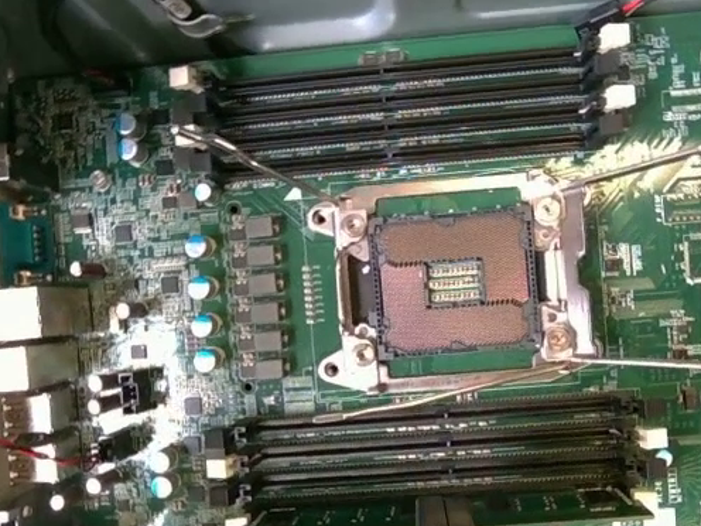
Could you tell me the width of the processor chip at (x=455, y=280)? Tell me briefly.
In reality, the processor chip at (x=455, y=280) is 0.057 m wide.
What distance is the motherboard from the camera at? Tell me briefly.
The z-distance from the camera to the motherboard is 0.198 m.
If I drew a straight line from the motherboard at (x=547, y=332) to the processor chip at (x=455, y=280), how long would it be? Tell me briefly.
The motherboard at (x=547, y=332) and the processor chip at (x=455, y=280) sit about 0.038 m from each other.
